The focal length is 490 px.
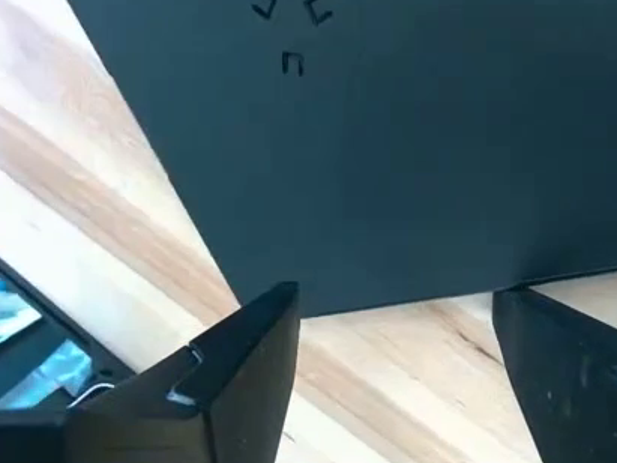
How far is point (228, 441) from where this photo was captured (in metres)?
0.064

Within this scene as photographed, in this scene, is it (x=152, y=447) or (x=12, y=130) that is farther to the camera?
(x=12, y=130)

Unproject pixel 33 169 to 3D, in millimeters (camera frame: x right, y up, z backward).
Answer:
(-88, 20, -168)

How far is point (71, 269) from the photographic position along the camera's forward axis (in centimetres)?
19.1

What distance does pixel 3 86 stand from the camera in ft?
0.507

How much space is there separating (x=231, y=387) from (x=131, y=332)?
13.7 centimetres

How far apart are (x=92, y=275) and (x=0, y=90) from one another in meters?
0.066

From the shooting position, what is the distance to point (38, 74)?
0.468 feet

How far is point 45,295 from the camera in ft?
0.702

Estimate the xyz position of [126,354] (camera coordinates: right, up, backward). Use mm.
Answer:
(-70, -48, -200)

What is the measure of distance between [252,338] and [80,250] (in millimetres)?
124

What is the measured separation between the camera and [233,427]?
65 millimetres

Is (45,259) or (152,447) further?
(45,259)

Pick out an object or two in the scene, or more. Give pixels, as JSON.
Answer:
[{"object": "dark case", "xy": [397, 122]}]

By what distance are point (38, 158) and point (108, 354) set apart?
85mm

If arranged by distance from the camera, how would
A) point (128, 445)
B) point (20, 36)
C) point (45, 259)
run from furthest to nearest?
point (45, 259), point (20, 36), point (128, 445)

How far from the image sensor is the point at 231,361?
2.76 inches

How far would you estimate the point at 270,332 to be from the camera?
0.082 metres
